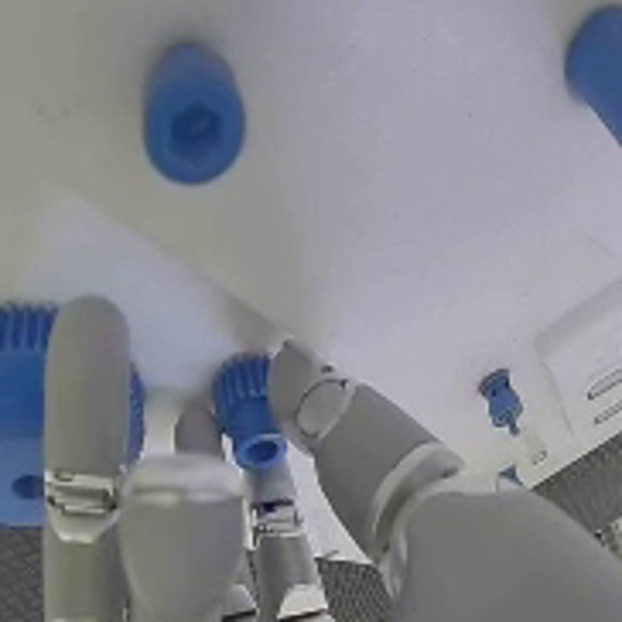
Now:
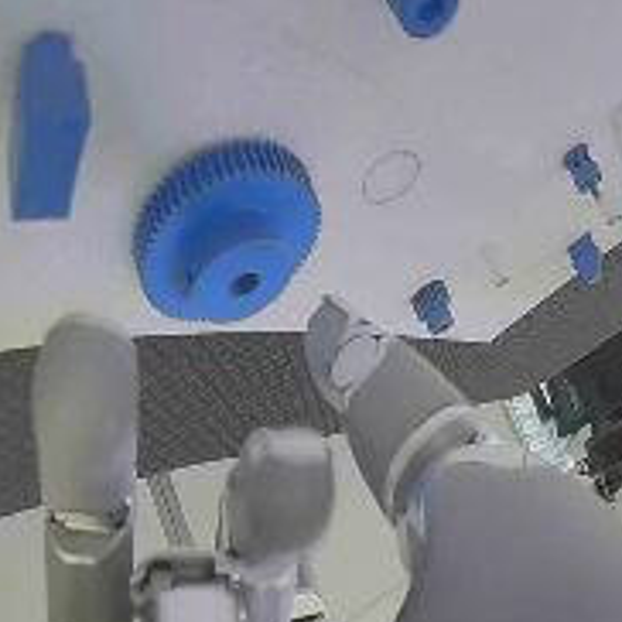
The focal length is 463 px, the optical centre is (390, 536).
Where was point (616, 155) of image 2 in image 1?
[543, 386]
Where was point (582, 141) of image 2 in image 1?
[502, 367]
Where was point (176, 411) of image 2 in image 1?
[18, 593]
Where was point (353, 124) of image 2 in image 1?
[183, 313]
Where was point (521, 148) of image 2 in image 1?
[424, 371]
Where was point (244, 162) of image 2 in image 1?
[27, 334]
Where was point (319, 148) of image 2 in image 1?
[141, 338]
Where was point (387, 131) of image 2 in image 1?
[234, 328]
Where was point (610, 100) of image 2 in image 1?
[535, 320]
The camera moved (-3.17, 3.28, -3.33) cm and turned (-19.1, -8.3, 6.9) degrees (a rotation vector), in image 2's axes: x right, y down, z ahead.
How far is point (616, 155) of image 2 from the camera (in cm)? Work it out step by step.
Match in image 1: (543, 386)
Lens distortion: too large to triangulate
Estimated depth ~ 19.5 cm
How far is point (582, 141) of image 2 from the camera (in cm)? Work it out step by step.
Match in image 1: (502, 367)
Lens distortion: too large to triangulate
Estimated depth ~ 17.6 cm
